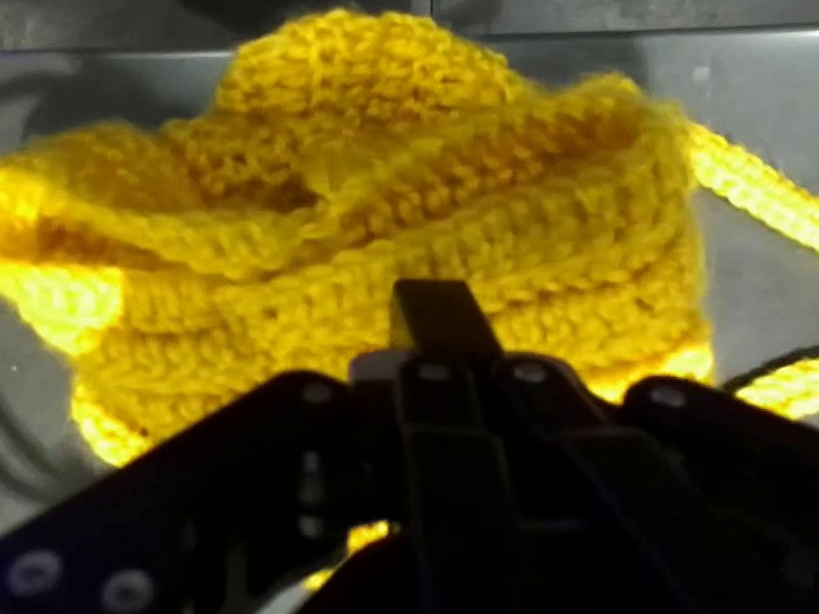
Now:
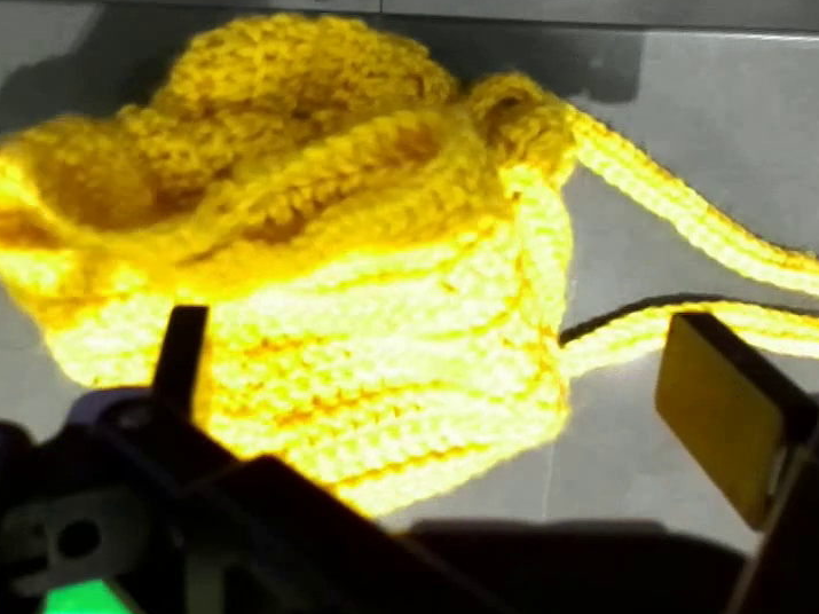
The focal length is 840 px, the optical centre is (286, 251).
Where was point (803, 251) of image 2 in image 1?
out of view
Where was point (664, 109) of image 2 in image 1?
[789, 120]
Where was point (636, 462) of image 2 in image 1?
hidden
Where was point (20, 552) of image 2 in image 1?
on the gripper
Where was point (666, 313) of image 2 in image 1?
out of view
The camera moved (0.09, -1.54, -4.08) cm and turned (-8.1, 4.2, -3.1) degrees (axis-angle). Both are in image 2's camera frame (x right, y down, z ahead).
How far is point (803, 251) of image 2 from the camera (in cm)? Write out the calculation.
Match in image 1: out of view, so can't triangulate
Depth by eye ≈ 28.4 cm
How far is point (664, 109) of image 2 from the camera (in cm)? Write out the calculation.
Match in image 1: (789, 120)
Lens distortion: small
Corrected for the turn = (789, 120) rotated by (8.1, -4.2, 3.1) degrees = (731, 29)
Shift in y = 29 - 109 = -80 px
Pixels from centre = 29 - 251 = -222 px
Depth = (focal length × move down - pixels from centre × move ahead) / shift = (840 × (-1.54) - (-222) × (-4.08)) / (-80) = (-1293.6 - 905.76) / (-80) = -2199.36 / (-80) = 27.5 cm
